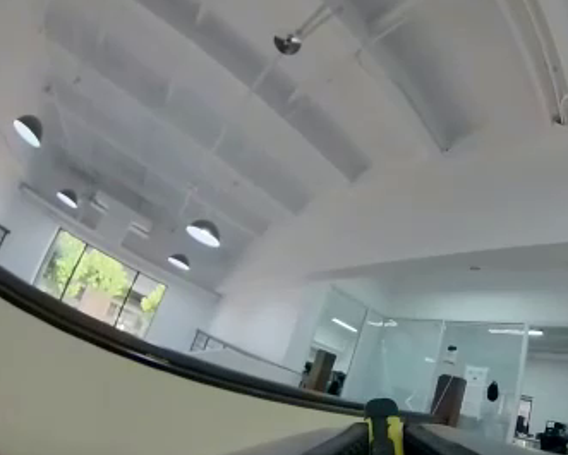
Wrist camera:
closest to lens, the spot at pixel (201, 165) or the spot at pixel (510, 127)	the spot at pixel (510, 127)
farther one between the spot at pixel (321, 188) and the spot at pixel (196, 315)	the spot at pixel (196, 315)
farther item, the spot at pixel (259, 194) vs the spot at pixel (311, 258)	the spot at pixel (259, 194)
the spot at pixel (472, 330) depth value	271 centimeters
